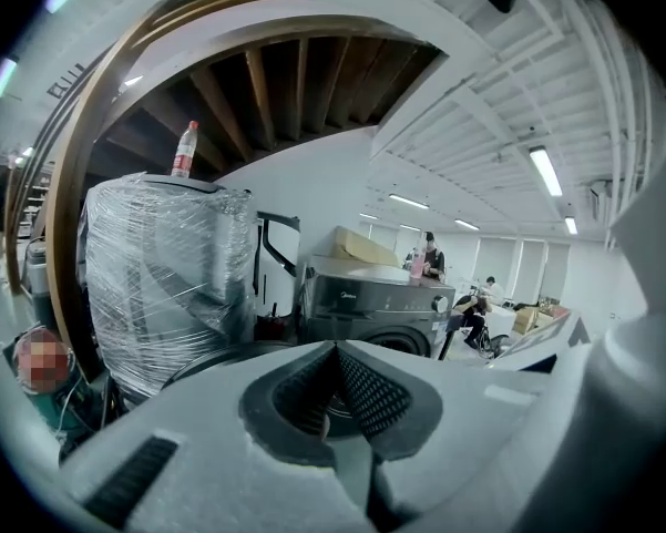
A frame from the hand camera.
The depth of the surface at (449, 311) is 2 feet.
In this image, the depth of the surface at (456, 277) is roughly 17 feet.
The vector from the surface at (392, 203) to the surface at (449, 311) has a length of 15 feet.
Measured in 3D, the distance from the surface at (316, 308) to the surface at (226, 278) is 1 foot.
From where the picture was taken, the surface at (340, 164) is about 6 feet away.
